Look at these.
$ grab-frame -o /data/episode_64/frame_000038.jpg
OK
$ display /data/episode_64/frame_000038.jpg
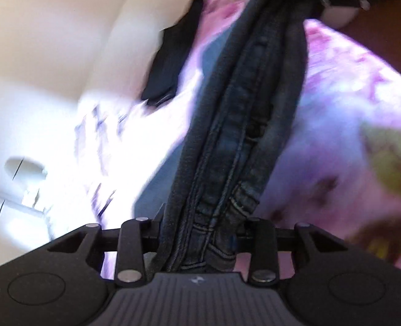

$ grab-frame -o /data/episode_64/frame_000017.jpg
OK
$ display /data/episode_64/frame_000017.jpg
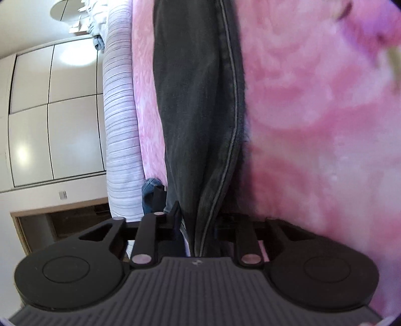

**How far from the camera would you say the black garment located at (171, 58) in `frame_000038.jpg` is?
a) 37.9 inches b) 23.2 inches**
b

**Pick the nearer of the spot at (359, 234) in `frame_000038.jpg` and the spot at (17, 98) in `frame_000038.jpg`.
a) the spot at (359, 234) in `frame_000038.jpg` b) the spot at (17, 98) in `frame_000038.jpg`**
a

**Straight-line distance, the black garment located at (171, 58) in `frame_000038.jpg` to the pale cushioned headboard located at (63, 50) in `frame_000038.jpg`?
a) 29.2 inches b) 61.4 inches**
a

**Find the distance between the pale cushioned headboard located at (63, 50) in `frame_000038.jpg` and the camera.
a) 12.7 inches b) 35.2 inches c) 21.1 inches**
b

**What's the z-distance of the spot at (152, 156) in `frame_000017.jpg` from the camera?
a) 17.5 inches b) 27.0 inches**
a

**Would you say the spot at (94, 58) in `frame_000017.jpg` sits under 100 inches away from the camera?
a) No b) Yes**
b

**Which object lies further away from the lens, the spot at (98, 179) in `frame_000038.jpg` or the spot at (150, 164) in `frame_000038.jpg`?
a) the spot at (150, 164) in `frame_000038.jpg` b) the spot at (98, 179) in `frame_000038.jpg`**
b

